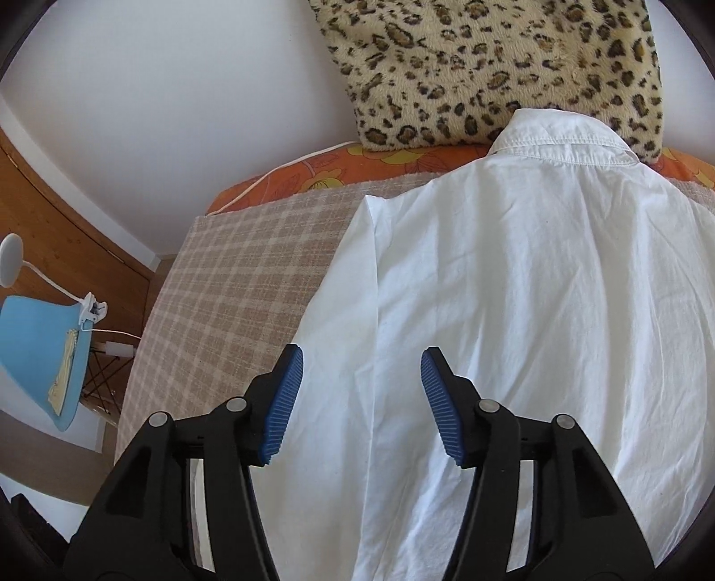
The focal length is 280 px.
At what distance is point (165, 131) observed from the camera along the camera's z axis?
440 mm

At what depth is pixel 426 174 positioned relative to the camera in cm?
24.3

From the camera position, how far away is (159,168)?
56.7cm

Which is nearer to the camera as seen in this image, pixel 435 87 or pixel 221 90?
pixel 435 87

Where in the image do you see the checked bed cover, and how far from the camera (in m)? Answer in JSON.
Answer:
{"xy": [233, 277], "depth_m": 0.287}

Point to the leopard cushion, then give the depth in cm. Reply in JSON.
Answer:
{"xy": [491, 67], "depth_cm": 17.6}

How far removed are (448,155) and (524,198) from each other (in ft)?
0.383

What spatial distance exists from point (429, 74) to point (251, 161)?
0.389m

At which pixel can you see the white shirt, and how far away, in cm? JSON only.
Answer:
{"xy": [513, 286], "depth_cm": 14.5}

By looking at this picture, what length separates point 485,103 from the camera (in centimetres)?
20.3

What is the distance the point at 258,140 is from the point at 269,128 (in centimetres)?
4.0

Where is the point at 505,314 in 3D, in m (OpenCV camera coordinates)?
(0.082, 0.017, 0.141)

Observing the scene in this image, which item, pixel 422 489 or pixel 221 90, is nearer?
pixel 422 489

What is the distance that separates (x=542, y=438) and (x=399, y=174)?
10.16 inches

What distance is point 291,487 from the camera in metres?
0.132

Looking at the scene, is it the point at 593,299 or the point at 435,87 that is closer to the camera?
the point at 593,299

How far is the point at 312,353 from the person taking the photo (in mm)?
163

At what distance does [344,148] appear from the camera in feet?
1.107

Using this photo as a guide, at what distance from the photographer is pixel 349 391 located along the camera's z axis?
0.150 meters

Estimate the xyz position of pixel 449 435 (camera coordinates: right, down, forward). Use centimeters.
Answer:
(2.8, 4.8, 7.5)
